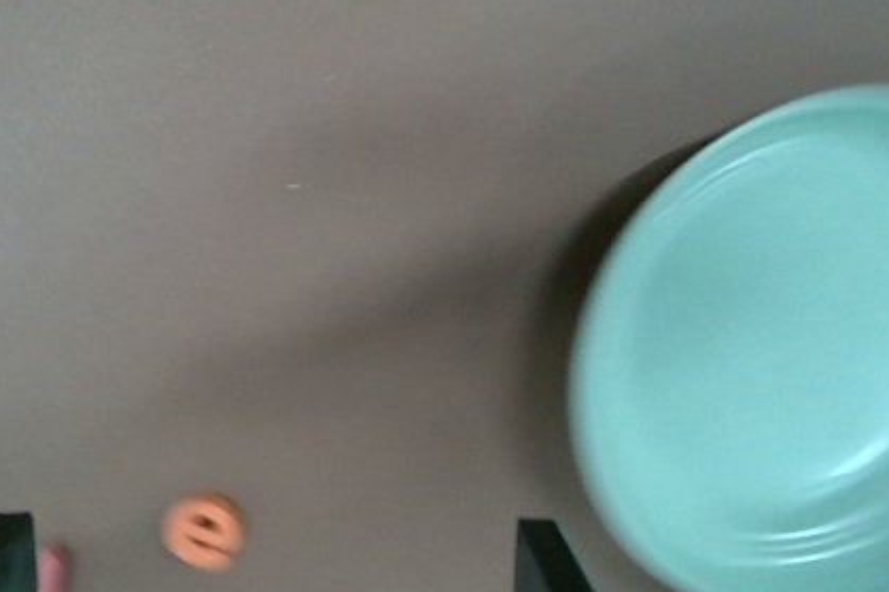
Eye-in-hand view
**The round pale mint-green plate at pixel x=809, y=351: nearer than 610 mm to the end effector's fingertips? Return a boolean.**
true

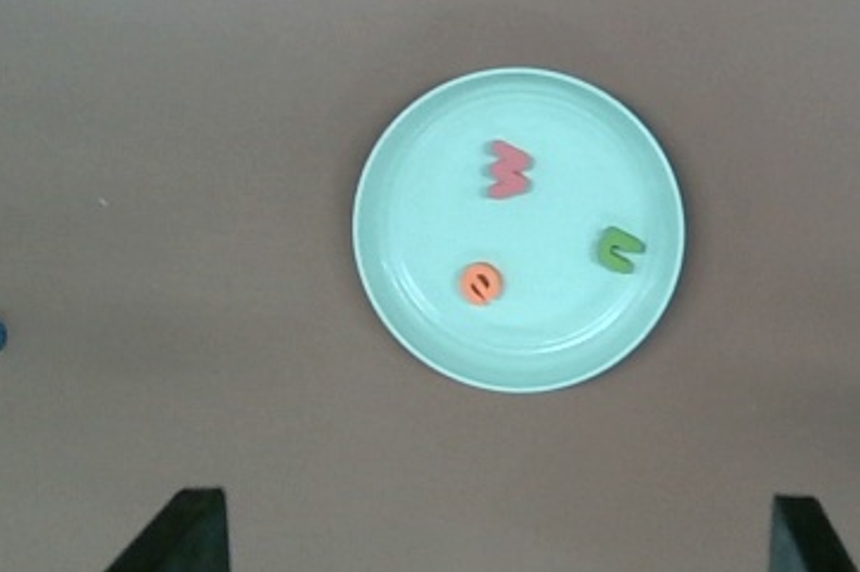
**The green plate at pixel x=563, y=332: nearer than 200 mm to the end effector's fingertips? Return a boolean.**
false

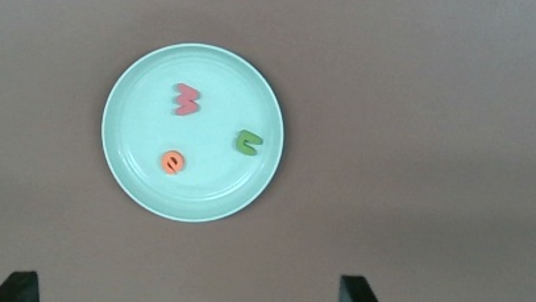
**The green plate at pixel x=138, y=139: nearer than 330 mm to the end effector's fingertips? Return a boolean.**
false

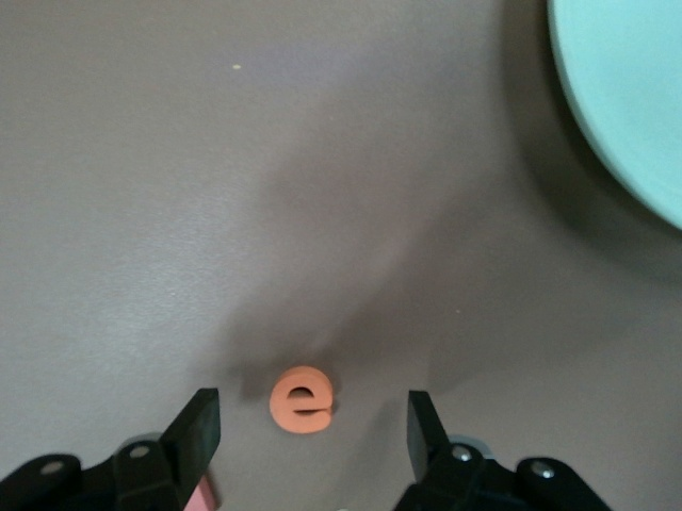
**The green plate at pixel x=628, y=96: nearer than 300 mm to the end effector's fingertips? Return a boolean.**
true

